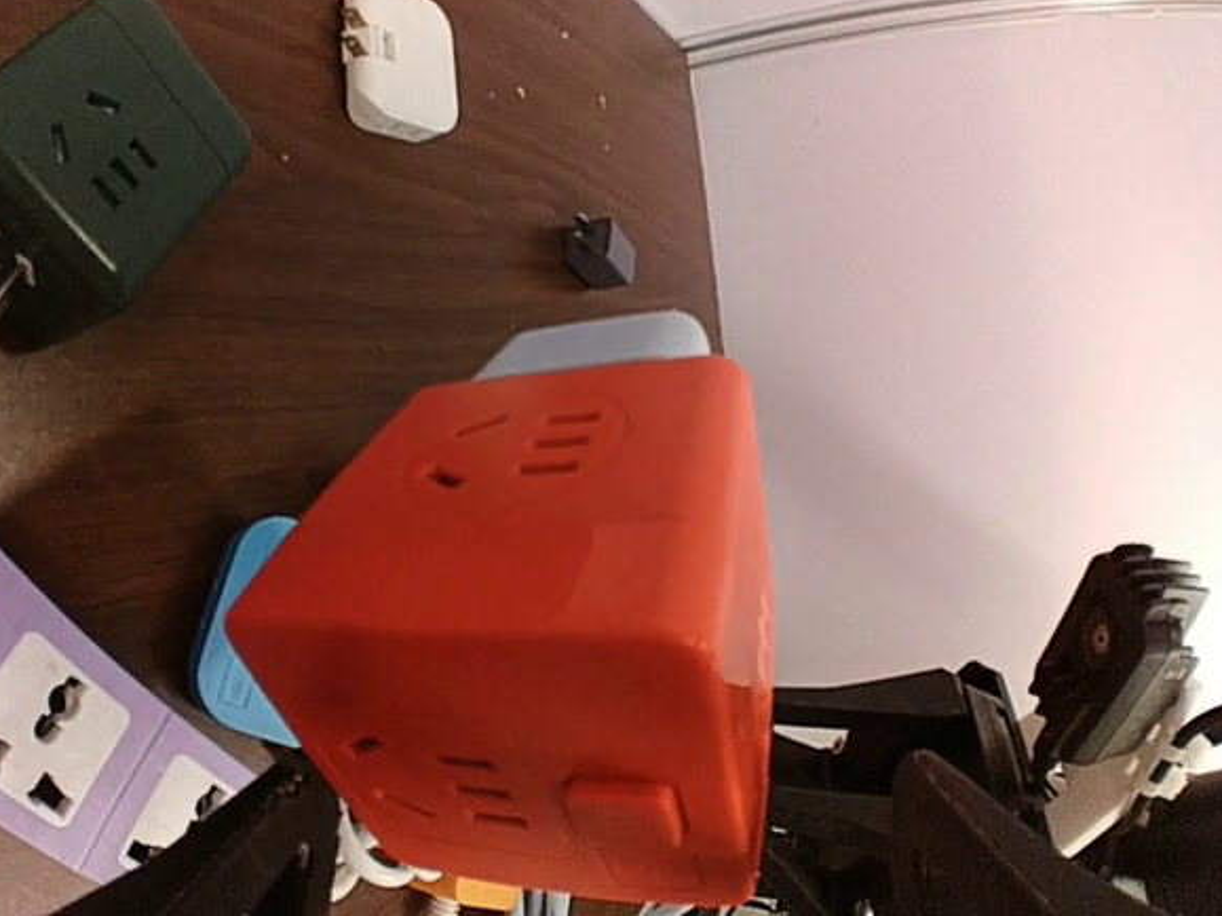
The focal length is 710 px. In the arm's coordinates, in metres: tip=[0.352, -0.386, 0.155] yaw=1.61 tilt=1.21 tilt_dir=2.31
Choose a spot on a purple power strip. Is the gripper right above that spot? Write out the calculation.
Purple power strip: at (140, 737)
Going straight down, the gripper lands at: (614, 797)
Offset right in the image: about -0.012 m
Offset up in the image: about -0.011 m, after correcting for the viewing angle (in raw pixels, the point is above the landing spot)
Image right, in the arm's axes = (cos(yaw), sin(yaw)) = (cos(1.61), sin(1.61)) = (-0.039, 0.999)
Image up, in the arm's axes = (-sin(yaw), cos(yaw)) = (-0.999, -0.039)
Move = offset right * image right + offset up * image up = -0.012 * (-0.039, 0.999) + (-0.011) * (-0.999, -0.039) = (0.011, -0.012) m
Target = tip + move = (0.352, -0.386) + (0.011, -0.012) = (0.363, -0.398) m
Distance to move = sqrt(0.011^2 + (-0.012)^2) = 0.016 m
Lined up (within 0.02 m)? 0.016 < 0.02, so yes
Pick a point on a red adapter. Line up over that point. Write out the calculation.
Red adapter: at (507, 632)
Going straight down, the gripper lands at: (614, 797)
Offset right in the image: about -0.038 m
Offset up in the image: about 0.027 m
Image right, in the arm's axes = (cos(yaw), sin(yaw)) = (cos(1.61), sin(1.61)) = (-0.039, 0.999)
Image up, in the arm's axes = (-sin(yaw), cos(yaw)) = (-0.999, -0.039)
Move = offset right * image right + offset up * image up = -0.038 * (-0.039, 0.999) + 0.027 * (-0.999, -0.039) = (-0.025, -0.039) m
Target = tip + move = (0.352, -0.386) + (-0.025, -0.039) = (0.327, -0.425) m
Distance to move = sqrt((-0.025)^2 + (-0.039)^2) = 0.046 m
Lined up before the move (within 0.02 m)? 0.046 >= 0.02, so no
